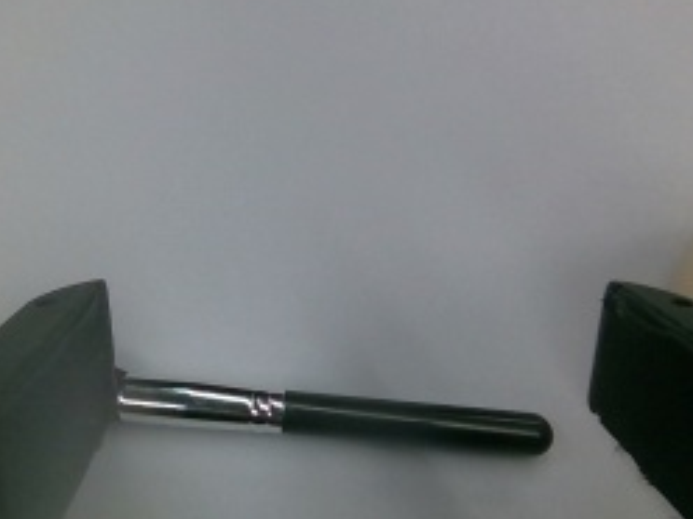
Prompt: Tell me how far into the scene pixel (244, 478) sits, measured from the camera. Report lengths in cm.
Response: 16.6

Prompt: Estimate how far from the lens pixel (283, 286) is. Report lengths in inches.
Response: 7.5

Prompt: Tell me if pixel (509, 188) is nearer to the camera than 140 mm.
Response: No

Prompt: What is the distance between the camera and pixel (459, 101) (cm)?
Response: 22.4

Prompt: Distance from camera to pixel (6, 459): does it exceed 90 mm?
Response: No

